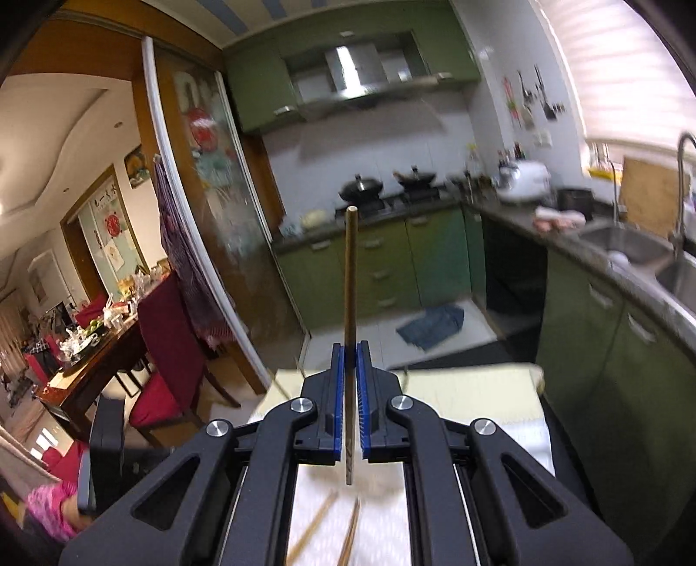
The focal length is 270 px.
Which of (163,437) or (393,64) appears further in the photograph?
(393,64)

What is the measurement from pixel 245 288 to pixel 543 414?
1.358m

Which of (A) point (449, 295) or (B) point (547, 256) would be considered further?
(A) point (449, 295)

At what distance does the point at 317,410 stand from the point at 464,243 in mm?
1860

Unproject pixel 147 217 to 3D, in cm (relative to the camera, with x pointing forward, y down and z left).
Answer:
(222.0, -75.6, 212.0)

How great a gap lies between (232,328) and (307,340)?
962mm

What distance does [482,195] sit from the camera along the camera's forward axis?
1.515 meters

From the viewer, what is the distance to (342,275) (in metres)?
1.843

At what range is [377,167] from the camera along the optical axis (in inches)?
79.44

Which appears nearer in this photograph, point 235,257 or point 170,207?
point 170,207

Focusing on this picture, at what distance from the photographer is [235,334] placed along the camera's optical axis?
114.7cm

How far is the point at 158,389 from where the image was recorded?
1180 mm

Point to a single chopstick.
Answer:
(350, 279)

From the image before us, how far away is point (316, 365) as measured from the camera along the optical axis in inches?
70.36

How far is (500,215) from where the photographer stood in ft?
3.591

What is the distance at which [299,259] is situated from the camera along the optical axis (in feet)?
5.863

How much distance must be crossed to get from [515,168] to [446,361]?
3.846 feet

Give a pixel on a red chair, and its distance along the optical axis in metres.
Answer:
[170, 348], 1.039 metres

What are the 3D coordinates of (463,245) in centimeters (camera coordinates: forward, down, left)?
(171.3, -29.6, -81.6)
